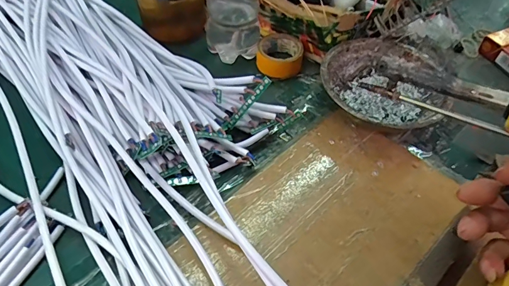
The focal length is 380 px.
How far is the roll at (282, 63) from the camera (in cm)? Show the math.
Edge pixels: (256, 56), (303, 56)
Actual size: about 5.5 cm
Size in the image = 303 - 256 = 47 px
Distance from the camera = focal length * actual size / size in the image = 380 * 5.5 / 47 = 44.5 cm
